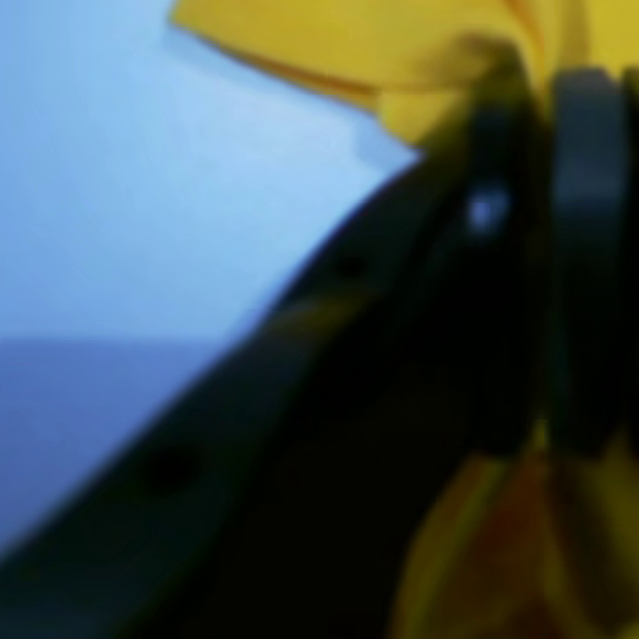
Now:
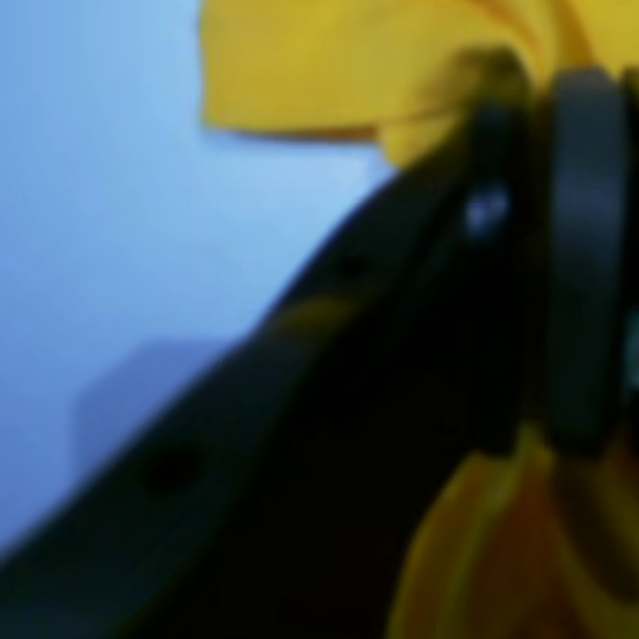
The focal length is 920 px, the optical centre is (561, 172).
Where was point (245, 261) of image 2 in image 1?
hidden
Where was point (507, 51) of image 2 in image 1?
moved
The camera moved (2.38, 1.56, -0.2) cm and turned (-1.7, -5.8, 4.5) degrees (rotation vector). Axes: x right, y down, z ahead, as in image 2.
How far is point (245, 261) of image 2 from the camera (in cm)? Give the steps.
Same point in image 1: hidden, so can't triangulate
Estimated depth: about 13.2 cm
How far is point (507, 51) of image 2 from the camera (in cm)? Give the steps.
Same point in image 1: it moved, so can't triangulate
Estimated depth: about 11.9 cm
